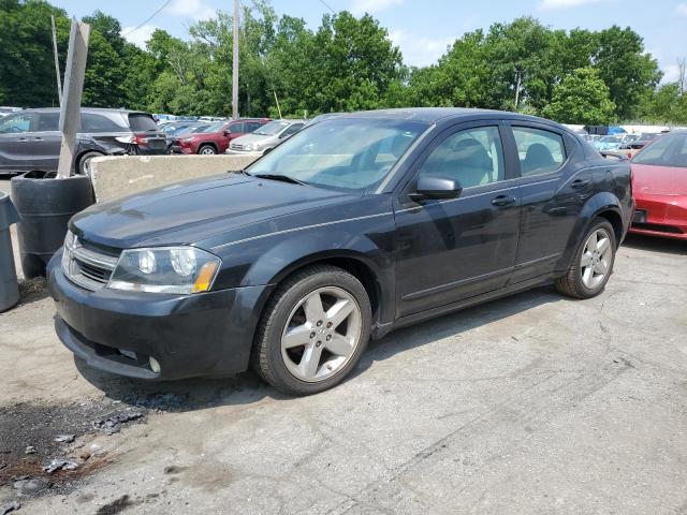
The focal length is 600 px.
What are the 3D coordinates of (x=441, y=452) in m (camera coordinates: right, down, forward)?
(0.49, 0.97, 2.97)

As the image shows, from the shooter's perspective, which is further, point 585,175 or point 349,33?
point 349,33

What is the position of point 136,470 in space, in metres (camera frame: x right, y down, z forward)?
(-0.98, 1.01, 2.81)

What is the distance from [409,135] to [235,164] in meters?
4.39

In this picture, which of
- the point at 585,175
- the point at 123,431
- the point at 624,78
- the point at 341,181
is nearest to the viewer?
the point at 123,431

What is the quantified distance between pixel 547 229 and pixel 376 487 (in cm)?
280

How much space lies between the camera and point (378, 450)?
2.97m

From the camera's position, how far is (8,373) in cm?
383

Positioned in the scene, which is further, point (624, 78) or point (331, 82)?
point (624, 78)

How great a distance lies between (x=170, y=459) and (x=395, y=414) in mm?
1217

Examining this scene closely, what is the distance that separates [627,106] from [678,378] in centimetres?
7978

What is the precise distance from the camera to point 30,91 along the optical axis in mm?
65438

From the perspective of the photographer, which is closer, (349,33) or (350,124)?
(350,124)

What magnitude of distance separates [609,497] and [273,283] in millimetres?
1880

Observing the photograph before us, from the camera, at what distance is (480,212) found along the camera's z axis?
4.16 m

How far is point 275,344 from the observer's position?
3.27 metres

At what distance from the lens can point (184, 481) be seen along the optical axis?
2.72 meters

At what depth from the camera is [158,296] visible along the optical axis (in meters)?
2.99

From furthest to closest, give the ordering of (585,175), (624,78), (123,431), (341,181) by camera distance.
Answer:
(624,78), (585,175), (341,181), (123,431)

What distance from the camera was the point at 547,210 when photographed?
15.3 ft

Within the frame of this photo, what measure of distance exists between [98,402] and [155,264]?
1014 millimetres

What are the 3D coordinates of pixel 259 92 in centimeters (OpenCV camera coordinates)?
(-839, -1641, 5938)

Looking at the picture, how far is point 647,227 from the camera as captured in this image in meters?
7.49
